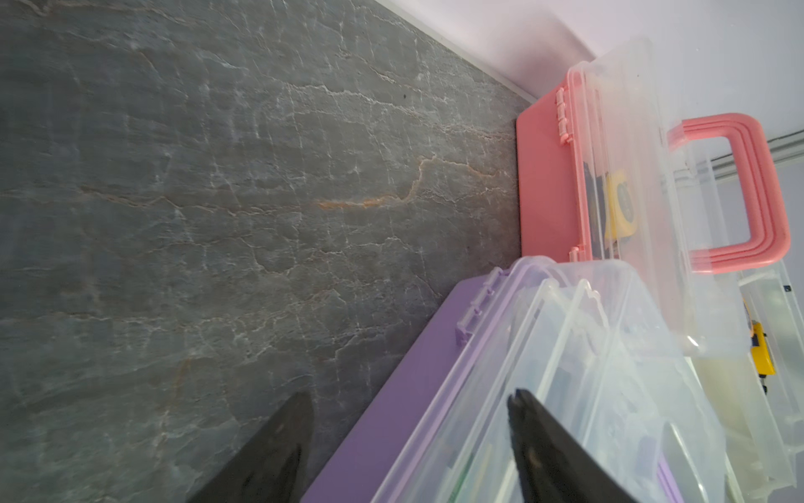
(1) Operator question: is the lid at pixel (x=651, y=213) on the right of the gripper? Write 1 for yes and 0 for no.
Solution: 1
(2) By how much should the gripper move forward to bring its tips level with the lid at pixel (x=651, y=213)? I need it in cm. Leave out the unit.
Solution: 15
